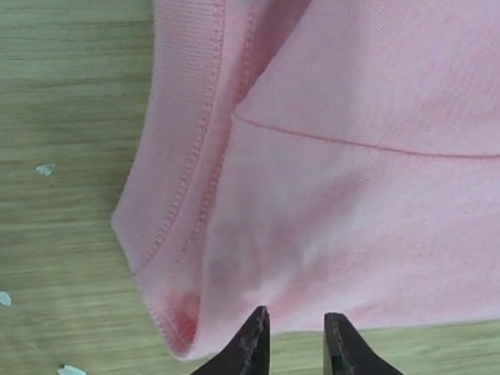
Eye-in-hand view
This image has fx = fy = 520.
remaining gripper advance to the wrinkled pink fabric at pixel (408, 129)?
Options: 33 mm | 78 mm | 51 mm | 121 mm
33 mm
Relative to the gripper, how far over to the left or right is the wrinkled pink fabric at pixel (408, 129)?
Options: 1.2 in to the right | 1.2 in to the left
1.2 in to the right
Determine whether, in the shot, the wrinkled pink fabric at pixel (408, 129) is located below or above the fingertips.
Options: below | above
above
